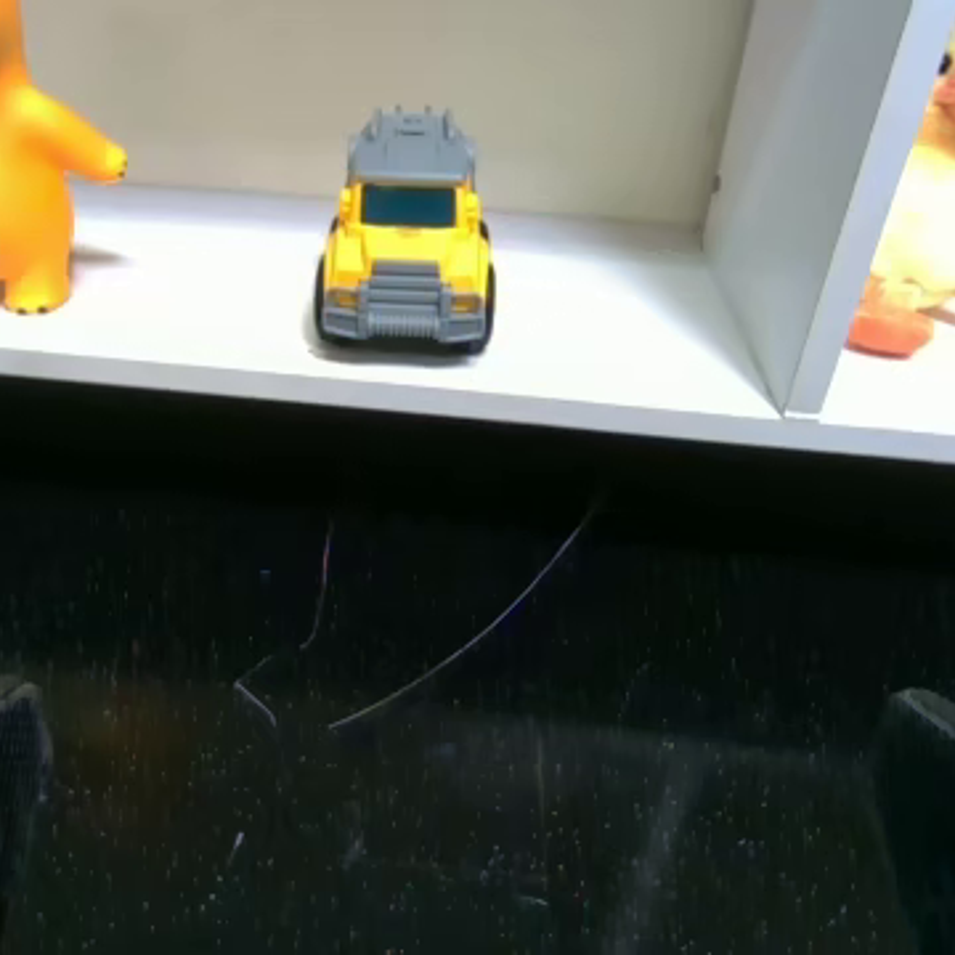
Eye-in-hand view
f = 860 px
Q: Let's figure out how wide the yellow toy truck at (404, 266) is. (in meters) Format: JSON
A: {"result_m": 0.053}
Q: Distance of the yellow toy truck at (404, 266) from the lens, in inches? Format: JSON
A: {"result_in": 11.3}
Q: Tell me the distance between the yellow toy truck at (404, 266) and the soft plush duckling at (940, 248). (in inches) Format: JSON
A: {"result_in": 8.4}
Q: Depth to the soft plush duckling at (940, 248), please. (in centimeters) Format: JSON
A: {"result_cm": 33.2}
